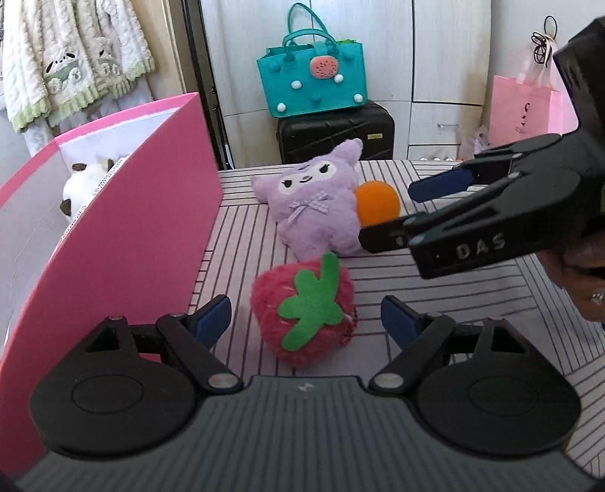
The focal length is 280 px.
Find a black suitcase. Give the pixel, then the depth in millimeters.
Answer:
(337,132), 767 millimeters

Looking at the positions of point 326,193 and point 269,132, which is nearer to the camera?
point 326,193

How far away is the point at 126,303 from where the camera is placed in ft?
0.367

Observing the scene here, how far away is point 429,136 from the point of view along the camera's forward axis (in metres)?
1.014

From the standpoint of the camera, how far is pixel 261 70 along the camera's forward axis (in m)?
0.668

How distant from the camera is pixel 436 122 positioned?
97.2 cm

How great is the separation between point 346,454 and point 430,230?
104 millimetres

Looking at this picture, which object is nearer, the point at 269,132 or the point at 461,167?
the point at 461,167

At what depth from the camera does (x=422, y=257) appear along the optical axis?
0.116 m

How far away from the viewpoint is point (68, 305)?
7.4cm

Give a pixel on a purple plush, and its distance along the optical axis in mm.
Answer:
(318, 200), 202 mm

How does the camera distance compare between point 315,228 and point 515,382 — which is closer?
point 515,382

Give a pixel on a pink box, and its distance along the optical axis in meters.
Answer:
(132, 246), 0.122 meters

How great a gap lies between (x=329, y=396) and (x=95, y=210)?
11.0cm

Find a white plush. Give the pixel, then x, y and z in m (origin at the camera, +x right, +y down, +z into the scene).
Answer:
(83, 185), at (-0.211, -0.046, 0.206)

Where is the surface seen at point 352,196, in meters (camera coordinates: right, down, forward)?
(0.036, -0.028, 0.206)

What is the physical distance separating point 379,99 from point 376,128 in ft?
0.775

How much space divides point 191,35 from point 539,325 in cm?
83.8

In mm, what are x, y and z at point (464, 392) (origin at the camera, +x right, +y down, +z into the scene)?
(35, 35, 48)

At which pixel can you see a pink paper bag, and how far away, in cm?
(530, 109), 56.8 cm

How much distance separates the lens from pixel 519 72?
62.5cm

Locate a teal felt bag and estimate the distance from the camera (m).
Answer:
(310, 75), 0.693 m

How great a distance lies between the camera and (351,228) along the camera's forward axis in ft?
0.625
